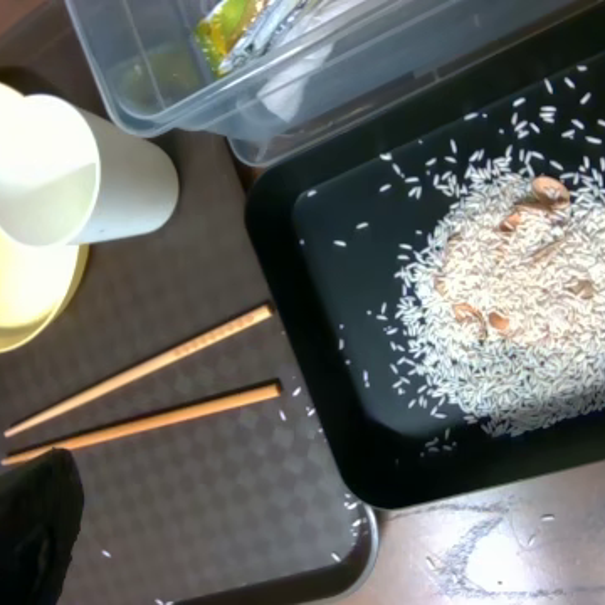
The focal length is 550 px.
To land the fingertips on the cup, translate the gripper 14.5 centimeters to the left, 0.6 centimeters up and 22.4 centimeters forward.
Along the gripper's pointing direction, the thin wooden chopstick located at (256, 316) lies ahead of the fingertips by 22.3 centimeters.
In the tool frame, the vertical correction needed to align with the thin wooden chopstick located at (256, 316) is 7.5 centimeters down.
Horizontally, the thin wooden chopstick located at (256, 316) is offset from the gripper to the left.
